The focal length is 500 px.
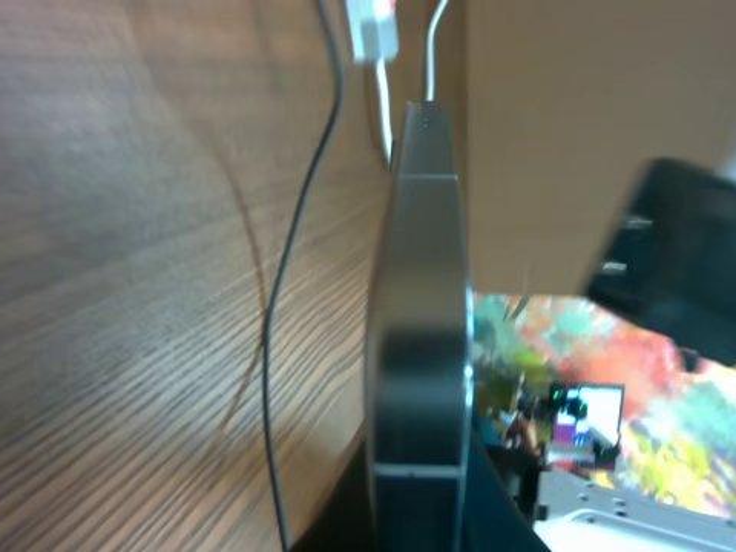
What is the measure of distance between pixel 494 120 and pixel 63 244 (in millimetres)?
725

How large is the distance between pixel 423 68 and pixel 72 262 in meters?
0.47

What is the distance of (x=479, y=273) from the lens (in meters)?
0.91

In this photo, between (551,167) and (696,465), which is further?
(696,465)

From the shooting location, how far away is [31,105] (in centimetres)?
18.0

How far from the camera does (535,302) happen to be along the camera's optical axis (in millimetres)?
2380

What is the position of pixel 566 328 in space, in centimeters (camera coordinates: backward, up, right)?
(-233.2, -25.8, 96.6)

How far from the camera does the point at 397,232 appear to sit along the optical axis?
6.9 cm

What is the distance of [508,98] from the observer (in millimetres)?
775

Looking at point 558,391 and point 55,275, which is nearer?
point 55,275

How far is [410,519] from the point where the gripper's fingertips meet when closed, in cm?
3.4

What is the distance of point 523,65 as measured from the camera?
0.75 m

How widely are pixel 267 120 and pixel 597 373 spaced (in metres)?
2.37

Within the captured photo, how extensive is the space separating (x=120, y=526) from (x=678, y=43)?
0.81 meters

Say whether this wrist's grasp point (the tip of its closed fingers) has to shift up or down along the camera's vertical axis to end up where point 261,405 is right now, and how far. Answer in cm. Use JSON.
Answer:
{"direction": "down", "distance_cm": 4.7}

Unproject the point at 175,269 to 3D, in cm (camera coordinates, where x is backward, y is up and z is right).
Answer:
(-24.5, 0.3, -9.0)

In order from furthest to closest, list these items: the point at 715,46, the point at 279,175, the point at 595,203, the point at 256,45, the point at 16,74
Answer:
the point at 595,203, the point at 715,46, the point at 279,175, the point at 256,45, the point at 16,74

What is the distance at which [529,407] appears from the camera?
2096mm

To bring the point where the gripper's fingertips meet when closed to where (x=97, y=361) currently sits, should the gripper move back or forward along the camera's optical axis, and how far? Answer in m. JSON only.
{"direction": "forward", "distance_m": 0.116}

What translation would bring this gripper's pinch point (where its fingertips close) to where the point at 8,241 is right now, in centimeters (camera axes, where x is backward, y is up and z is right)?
(-8.1, 4.5, -12.7)

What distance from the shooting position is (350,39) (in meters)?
0.39

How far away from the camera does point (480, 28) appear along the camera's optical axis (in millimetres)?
751

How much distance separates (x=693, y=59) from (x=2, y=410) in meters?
0.82

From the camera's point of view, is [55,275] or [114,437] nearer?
[55,275]

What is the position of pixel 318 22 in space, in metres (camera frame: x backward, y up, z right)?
(-0.346, 0.175, -0.034)

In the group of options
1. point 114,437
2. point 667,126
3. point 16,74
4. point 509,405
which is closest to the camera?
point 16,74

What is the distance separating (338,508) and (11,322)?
163 mm
